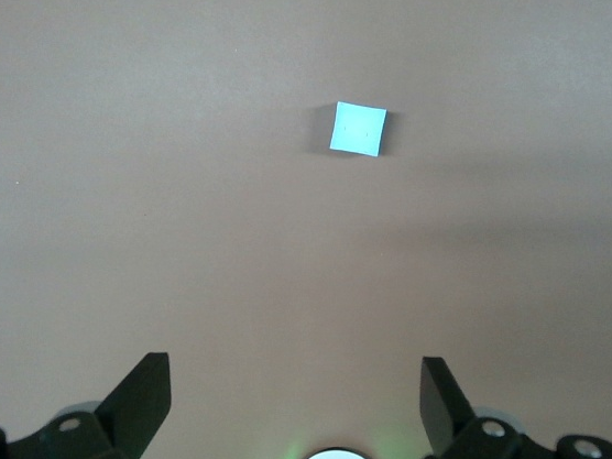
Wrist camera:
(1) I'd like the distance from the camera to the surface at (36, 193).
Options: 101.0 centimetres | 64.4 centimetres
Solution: 64.4 centimetres
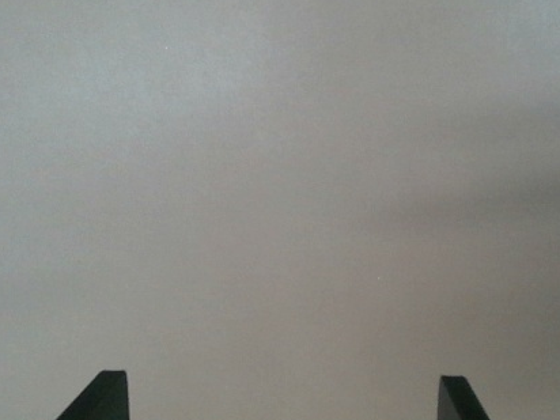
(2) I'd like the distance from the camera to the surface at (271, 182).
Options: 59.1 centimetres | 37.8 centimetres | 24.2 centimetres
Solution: 59.1 centimetres
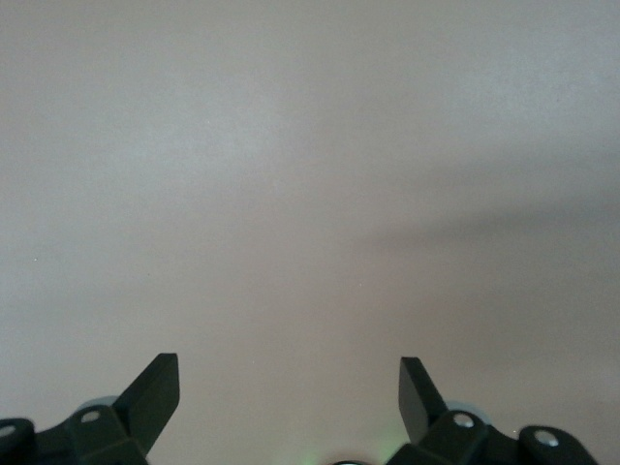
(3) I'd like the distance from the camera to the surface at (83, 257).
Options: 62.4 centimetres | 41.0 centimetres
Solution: 62.4 centimetres
